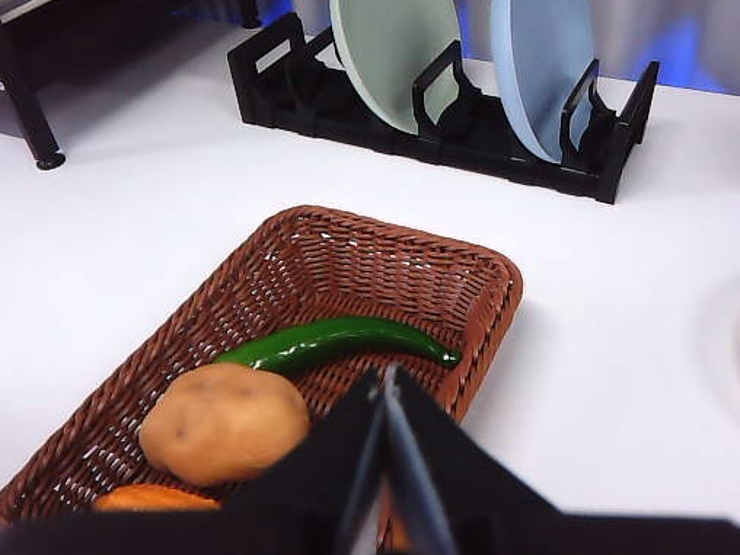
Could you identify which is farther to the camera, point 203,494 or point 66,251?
point 66,251

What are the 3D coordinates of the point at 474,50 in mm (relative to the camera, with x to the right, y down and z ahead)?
(131, -287, 817)

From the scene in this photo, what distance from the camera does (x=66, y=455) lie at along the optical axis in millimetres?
366

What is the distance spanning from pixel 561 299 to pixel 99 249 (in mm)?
399

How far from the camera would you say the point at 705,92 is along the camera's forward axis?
717 mm

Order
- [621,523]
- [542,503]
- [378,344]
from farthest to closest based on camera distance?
[378,344] > [542,503] > [621,523]

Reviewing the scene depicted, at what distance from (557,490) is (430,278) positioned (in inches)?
6.27

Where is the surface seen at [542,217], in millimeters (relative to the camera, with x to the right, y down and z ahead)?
(153, -53, 578)

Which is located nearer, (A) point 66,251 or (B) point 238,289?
(B) point 238,289

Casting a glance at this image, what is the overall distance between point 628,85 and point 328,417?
2.431ft

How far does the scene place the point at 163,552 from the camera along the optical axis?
0.054m

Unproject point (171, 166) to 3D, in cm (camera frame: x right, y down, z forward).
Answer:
(-20.6, -11.5, 68.5)

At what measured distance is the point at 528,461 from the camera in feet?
1.327

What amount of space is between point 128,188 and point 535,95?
403 mm

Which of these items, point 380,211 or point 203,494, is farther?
point 380,211

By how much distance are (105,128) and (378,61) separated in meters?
0.335

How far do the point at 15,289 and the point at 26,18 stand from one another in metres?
0.268

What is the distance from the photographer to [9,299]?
0.551m

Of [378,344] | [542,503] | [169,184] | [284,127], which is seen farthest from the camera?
[284,127]

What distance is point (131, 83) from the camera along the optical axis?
835mm

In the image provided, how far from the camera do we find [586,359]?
1.505 feet

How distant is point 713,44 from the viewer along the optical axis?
0.698 meters

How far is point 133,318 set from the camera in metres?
0.523
